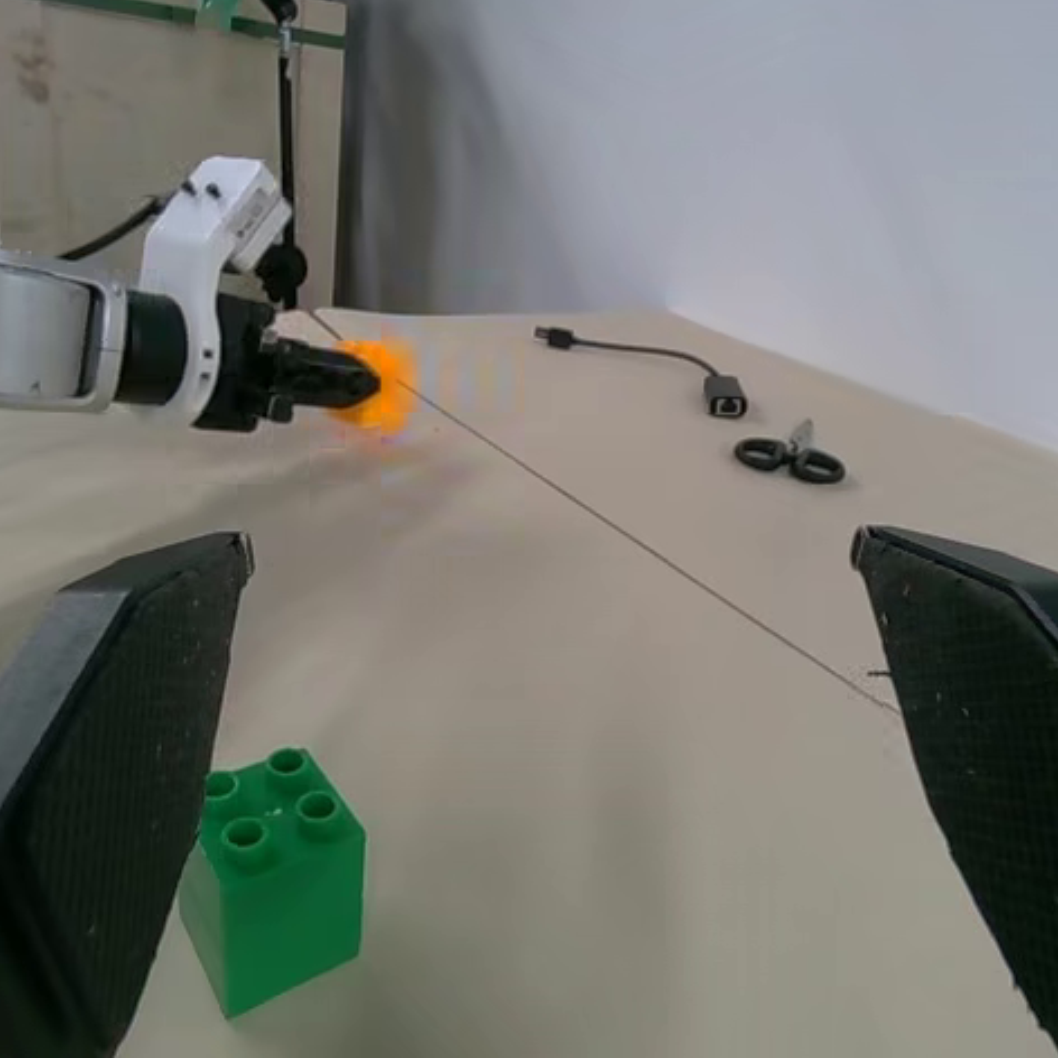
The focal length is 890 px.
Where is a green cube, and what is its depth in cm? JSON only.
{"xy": [272, 877], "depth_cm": 17.5}
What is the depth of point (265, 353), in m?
0.403
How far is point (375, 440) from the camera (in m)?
0.501
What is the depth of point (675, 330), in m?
0.867
